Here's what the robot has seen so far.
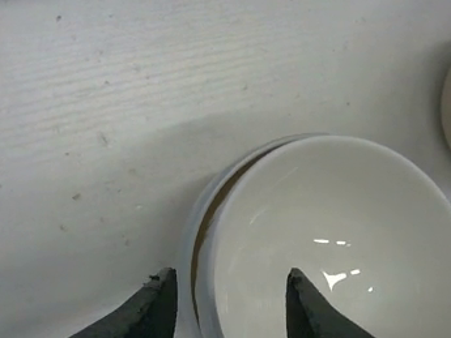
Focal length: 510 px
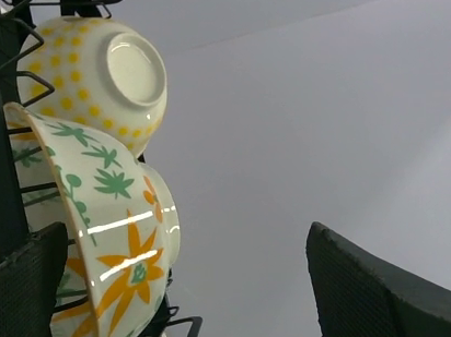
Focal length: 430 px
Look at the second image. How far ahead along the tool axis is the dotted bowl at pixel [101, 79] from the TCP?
0.150 m.
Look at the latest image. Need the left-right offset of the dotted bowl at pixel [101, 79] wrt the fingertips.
Probably 0.057 m left.
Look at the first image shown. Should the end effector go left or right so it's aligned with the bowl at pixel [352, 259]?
My answer: right.
